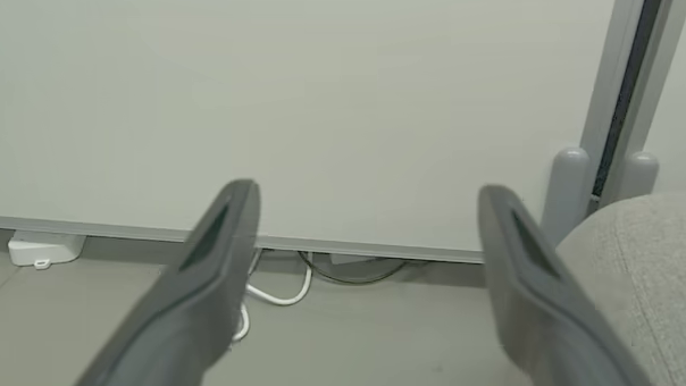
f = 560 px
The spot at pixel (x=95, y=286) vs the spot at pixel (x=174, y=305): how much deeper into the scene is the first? Roughly 0.721 m.
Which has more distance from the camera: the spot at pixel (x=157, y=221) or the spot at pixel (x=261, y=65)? The spot at pixel (x=157, y=221).
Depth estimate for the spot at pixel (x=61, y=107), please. Roughly 0.691 m.
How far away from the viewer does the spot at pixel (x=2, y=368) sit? Roughly 0.675 m.
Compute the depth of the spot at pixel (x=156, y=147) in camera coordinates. Roughly 0.706 m.
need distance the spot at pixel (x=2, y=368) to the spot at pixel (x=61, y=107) Roughly 0.317 m.
